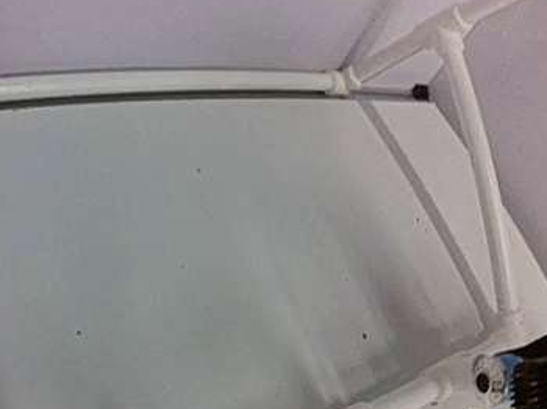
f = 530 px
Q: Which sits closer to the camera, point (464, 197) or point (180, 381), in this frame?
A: Point (180, 381).
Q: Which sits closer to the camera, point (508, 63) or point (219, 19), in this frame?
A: Point (219, 19).
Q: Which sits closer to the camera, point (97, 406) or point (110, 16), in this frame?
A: Point (97, 406).
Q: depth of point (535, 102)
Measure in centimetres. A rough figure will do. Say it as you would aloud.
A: Seventy-two centimetres.
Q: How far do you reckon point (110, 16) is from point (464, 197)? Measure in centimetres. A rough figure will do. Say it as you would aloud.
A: Fifty-one centimetres.
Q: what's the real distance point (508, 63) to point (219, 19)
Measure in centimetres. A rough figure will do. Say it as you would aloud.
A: Forty-five centimetres.
